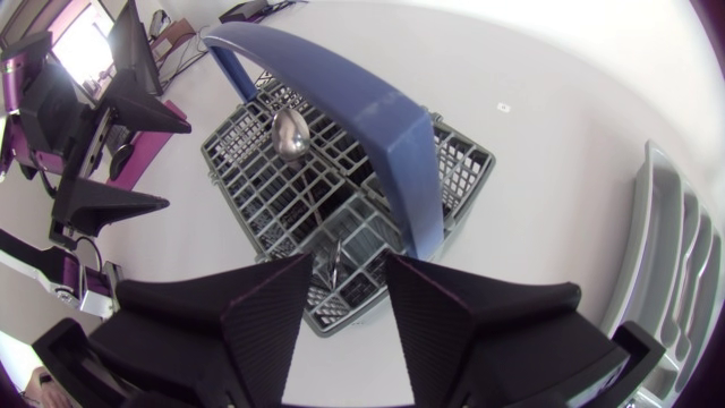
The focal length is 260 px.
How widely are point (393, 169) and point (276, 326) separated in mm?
66

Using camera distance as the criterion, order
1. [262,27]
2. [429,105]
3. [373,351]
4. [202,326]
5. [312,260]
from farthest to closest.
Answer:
[429,105]
[373,351]
[312,260]
[262,27]
[202,326]

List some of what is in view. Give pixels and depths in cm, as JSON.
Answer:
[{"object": "utensil", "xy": [335, 263], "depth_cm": 13.5}]

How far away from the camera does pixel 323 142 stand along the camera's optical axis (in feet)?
0.583

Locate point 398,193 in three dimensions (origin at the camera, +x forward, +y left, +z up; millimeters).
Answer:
(72, -13, -1)

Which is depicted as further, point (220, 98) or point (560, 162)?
point (220, 98)

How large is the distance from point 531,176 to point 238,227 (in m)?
0.370

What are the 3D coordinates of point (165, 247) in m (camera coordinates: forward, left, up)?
(0.334, 0.304, -0.092)

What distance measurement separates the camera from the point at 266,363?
0.067 m

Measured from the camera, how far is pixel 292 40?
3.06 inches

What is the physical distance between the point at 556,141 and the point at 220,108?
600mm

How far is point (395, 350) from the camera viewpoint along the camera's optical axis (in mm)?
204

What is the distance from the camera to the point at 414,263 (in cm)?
10.5

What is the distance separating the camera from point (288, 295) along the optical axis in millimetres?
92

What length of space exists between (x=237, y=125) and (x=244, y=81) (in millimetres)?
43

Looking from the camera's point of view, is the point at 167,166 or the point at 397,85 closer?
the point at 397,85

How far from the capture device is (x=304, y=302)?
0.375ft

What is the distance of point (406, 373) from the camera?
0.190 m
